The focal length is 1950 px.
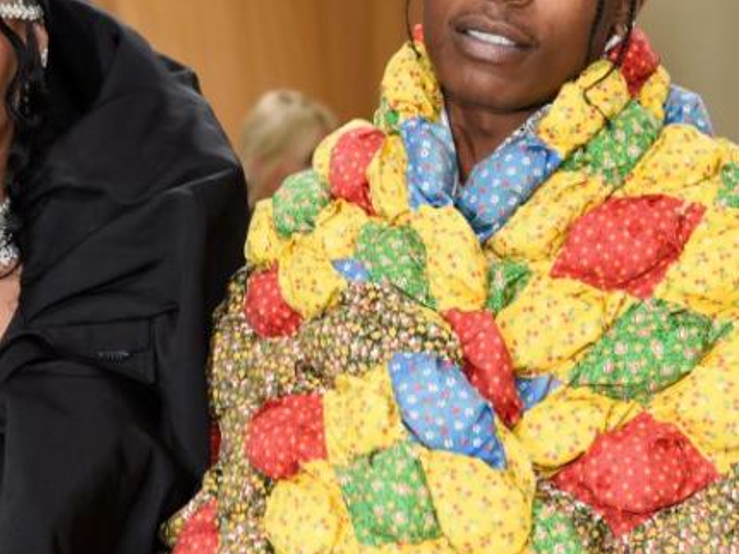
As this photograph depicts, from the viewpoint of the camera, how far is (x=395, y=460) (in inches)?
67.5

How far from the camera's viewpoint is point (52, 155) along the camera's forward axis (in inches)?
83.2

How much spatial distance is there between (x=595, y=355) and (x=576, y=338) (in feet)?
0.08

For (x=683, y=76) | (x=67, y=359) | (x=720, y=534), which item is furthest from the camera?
(x=683, y=76)

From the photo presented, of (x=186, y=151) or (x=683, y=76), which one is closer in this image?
(x=186, y=151)

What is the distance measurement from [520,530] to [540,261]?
0.85 ft

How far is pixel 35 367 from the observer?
1978mm

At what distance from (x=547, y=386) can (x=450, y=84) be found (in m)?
0.30

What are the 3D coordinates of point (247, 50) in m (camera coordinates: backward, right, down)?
(-9.18, -0.58, -1.07)

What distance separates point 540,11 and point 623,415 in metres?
0.37

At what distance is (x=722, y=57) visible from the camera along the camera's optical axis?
5.48 m

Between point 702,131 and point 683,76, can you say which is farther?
point 683,76

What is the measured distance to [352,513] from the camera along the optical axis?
175 centimetres

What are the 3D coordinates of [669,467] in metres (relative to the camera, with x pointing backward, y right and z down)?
(-1.68, 0.25, 0.16)

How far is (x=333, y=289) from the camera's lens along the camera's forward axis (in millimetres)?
1822

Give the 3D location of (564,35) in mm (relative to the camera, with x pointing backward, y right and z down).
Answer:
(-1793, 178, -221)

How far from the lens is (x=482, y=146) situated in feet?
6.18

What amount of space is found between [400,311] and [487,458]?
0.16 metres

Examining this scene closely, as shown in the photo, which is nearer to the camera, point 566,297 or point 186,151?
point 566,297

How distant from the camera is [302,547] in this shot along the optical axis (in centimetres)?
174

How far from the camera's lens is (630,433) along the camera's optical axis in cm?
170

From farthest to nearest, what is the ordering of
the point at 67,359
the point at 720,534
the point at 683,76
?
the point at 683,76 → the point at 67,359 → the point at 720,534

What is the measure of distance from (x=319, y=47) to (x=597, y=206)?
815 centimetres
